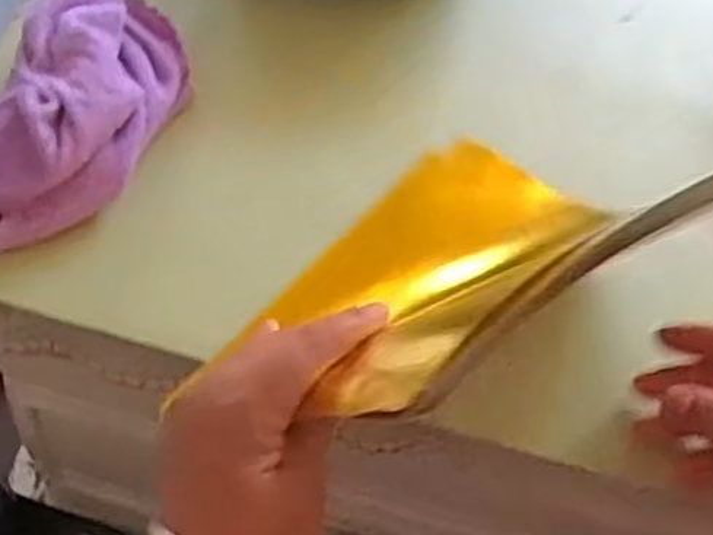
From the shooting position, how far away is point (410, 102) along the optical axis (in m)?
0.648

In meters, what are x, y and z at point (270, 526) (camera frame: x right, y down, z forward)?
(-0.035, 0.100, 0.373)

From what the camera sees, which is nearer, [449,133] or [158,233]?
[158,233]

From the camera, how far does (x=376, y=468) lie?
0.704 m

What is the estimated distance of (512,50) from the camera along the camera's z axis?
2.201 feet

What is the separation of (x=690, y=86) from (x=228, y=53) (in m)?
0.292

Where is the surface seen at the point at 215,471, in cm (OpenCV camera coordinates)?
(-5.6, 7.9, 37.0)

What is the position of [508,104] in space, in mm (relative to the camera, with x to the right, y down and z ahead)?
(92, -105, 645)

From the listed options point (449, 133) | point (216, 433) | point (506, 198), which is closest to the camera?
point (216, 433)

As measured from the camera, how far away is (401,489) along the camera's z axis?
0.704m

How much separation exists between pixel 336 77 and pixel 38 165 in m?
0.220

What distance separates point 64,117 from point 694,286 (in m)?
0.361

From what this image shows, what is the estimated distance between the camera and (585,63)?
663 millimetres

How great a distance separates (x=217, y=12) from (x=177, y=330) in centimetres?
25.3

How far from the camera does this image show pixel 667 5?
0.699 m

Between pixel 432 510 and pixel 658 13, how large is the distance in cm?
37.2

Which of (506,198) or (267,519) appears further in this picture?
(506,198)

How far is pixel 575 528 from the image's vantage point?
63.8 cm

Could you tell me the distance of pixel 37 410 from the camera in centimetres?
70.4

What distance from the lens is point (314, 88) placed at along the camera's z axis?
64.6 cm

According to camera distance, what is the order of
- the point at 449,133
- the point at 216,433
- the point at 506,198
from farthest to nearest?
the point at 449,133 → the point at 506,198 → the point at 216,433

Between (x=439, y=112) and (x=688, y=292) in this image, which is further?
(x=439, y=112)

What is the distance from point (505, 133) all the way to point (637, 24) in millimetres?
134
